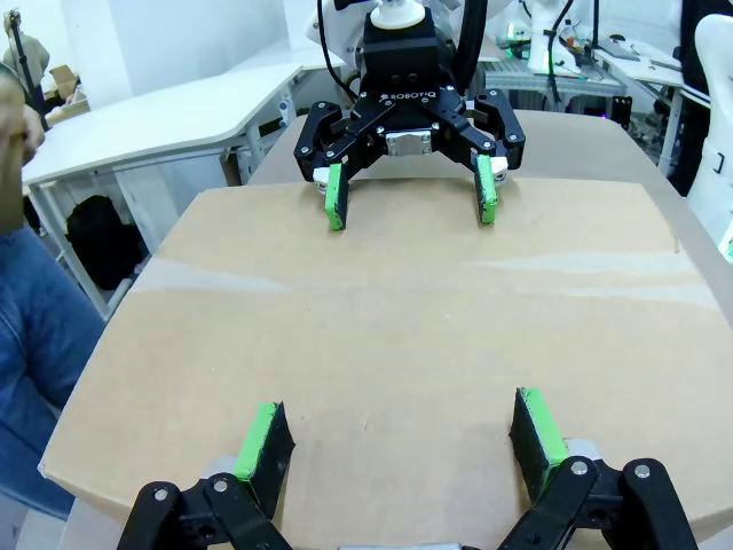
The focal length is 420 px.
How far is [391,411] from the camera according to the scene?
15.2 cm

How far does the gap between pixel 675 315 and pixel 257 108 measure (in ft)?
2.843

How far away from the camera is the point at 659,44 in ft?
7.290

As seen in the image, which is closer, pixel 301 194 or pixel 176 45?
pixel 301 194

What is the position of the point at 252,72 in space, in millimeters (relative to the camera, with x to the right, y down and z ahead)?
(-346, -632, 1122)

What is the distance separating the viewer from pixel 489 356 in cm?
16.6

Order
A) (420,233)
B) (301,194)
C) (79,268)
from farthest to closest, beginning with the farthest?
(79,268), (301,194), (420,233)

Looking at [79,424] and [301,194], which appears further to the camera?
[301,194]

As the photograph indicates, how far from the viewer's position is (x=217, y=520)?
85 mm

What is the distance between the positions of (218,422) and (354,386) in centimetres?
5.7

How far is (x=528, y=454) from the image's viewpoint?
0.116 meters

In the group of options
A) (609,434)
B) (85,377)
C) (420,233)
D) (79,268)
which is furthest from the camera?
(79,268)

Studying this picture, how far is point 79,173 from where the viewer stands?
2.674 feet

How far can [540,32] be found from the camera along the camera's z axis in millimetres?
1287

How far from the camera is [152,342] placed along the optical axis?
18.9cm

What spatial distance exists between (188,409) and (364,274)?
4.24 inches

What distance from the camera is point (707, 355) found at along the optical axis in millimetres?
147

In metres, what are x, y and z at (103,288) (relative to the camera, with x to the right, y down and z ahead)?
(-1.298, 0.035, 1.773)

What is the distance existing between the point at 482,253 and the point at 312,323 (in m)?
0.096

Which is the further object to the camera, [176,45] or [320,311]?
[176,45]

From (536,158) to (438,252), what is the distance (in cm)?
38.6

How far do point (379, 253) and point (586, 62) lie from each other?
1.864 metres

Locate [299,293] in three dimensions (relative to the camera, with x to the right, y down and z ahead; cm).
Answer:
(-3.3, 0.6, 20.5)
